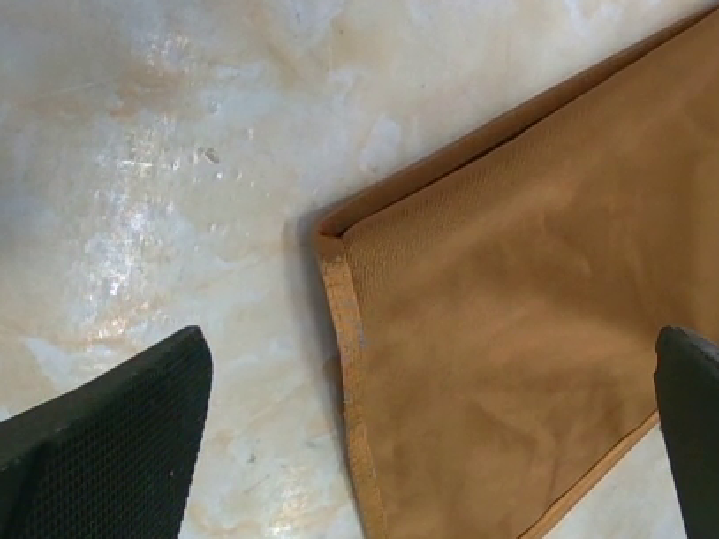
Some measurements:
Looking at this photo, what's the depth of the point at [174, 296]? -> approximately 7.8 in
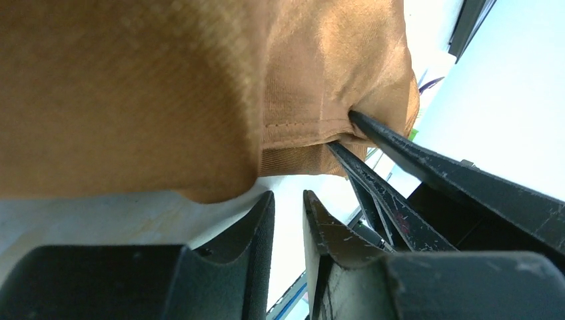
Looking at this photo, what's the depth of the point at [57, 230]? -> approximately 2.4 in
